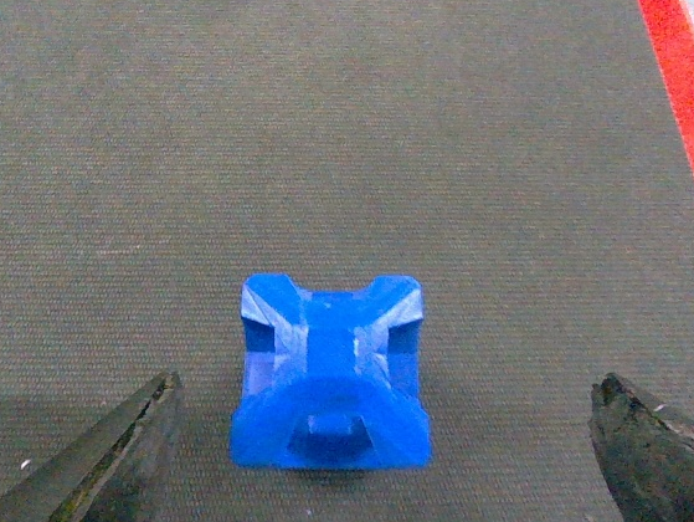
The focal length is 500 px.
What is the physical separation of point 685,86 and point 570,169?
0.09m

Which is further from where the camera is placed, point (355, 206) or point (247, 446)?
point (355, 206)

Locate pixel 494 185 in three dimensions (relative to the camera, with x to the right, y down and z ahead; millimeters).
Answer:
(68, -35, 229)

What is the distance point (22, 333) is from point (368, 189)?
15.5cm

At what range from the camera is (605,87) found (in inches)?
10.12

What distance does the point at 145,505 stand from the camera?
8.3 centimetres

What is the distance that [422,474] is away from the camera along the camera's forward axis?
0.566ft

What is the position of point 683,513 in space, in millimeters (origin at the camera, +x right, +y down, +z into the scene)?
(52, 39, 75)

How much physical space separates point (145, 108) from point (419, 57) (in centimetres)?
14.1

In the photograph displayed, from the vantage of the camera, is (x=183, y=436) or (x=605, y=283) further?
(x=605, y=283)

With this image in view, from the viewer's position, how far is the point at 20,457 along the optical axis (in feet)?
0.57

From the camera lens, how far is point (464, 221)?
0.22 meters

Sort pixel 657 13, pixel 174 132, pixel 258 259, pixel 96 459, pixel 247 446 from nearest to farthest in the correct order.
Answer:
1. pixel 96 459
2. pixel 247 446
3. pixel 258 259
4. pixel 174 132
5. pixel 657 13

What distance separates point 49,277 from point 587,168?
0.807 ft

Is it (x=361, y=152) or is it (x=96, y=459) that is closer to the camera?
(x=96, y=459)

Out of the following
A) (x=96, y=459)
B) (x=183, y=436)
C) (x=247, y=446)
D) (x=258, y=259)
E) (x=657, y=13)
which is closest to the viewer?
(x=96, y=459)

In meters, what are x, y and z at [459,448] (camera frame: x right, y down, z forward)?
(0.042, 0.069, 0.181)

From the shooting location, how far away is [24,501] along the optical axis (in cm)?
6.3

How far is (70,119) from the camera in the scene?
0.768 ft

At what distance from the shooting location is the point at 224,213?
0.22 meters

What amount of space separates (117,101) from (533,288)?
8.41 inches

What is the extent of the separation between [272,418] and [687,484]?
7.4 centimetres

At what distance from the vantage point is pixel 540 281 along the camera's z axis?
0.21 m
